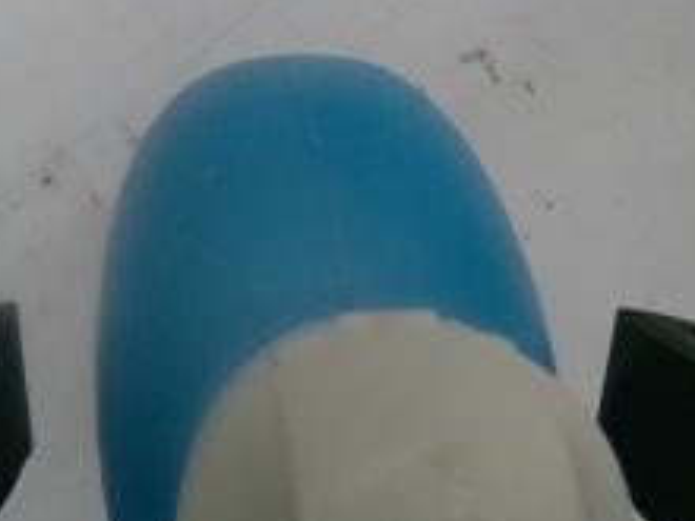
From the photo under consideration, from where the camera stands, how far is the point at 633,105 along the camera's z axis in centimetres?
26.3

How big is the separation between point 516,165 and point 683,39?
76mm

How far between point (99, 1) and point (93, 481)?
0.536 feet

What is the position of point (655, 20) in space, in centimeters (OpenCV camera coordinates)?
(10.7, -8.5, 26.6)

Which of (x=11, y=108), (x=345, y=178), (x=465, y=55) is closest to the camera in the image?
(x=345, y=178)

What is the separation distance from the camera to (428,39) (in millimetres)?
249

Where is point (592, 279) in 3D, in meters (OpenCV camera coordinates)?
(0.085, 0.007, 0.258)

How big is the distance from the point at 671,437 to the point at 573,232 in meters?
0.175

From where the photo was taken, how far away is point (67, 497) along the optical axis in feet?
0.716

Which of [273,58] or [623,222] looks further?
[623,222]

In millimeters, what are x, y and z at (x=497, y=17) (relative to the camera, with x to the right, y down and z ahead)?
(51, -85, 254)

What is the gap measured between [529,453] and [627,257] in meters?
0.233

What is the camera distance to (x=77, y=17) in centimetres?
22.4

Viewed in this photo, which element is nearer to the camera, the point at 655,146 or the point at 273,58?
the point at 273,58

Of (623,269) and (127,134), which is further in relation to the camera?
(623,269)

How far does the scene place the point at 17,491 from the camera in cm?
21.4

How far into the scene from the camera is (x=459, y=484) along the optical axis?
42 millimetres

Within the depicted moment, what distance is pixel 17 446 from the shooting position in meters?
0.090

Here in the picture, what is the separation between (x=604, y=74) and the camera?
0.261 m

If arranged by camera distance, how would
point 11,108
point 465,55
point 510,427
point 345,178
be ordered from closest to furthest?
1. point 510,427
2. point 345,178
3. point 11,108
4. point 465,55

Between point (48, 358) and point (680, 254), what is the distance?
0.739ft

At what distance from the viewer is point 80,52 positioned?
22.4 centimetres

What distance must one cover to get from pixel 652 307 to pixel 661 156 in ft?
0.177
